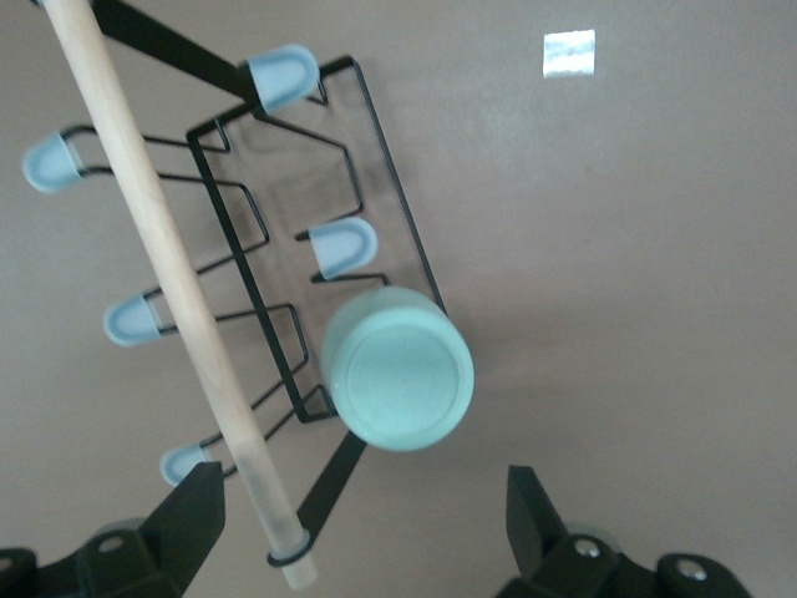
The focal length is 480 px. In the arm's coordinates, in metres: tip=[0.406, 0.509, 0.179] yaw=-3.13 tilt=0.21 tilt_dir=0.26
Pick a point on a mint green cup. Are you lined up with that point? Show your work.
Mint green cup: at (396, 364)
Going straight down, the gripper lands at: (397, 420)
Error right in the picture ~ 0.000 m
Error up in the picture ~ 0.025 m
Picture right, in the arm's axes = (cos(yaw), sin(yaw)) = (cos(-3.13), sin(-3.13)) = (-1.000, -0.012)
Picture up, in the arm's axes = (-sin(yaw), cos(yaw)) = (0.012, -1.000)
Move = error right * picture right + error up * picture up = 0.000 * (-1.000, -0.012) + 0.025 * (0.012, -1.000) = (0.000, -0.025) m
Target = tip + move = (0.406, 0.509) + (0.000, -0.025) = (0.406, 0.484) m
Length of the move = sqrt(0.000**2 + (-0.025)**2) = 0.025 m
Lined up (within 0.02 m)? 0.025 >= 0.02, so no
